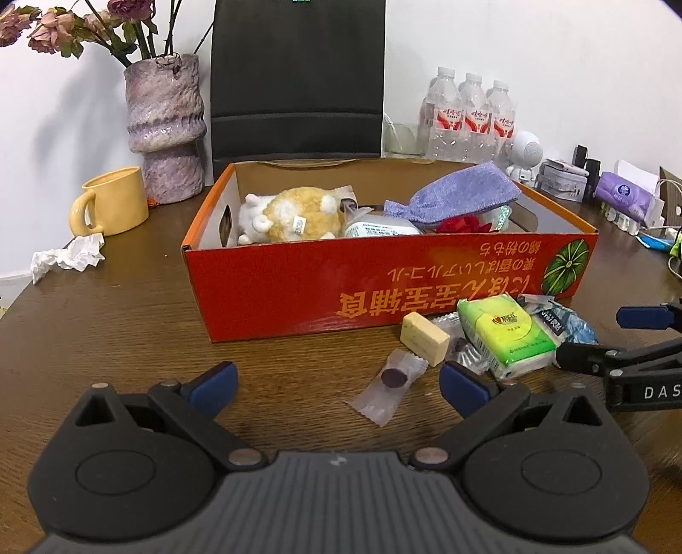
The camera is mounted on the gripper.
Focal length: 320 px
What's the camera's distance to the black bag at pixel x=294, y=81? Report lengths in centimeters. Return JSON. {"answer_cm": 38.4}
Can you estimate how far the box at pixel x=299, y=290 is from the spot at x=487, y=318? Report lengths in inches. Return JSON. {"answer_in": 4.9}
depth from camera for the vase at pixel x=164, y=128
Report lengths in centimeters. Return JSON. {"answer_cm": 37.4}
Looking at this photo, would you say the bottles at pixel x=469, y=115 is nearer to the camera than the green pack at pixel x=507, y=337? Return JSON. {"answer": false}
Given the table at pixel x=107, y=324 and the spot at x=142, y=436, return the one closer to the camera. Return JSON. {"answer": "spot at x=142, y=436"}
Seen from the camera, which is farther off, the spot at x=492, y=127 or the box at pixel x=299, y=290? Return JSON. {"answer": "spot at x=492, y=127"}
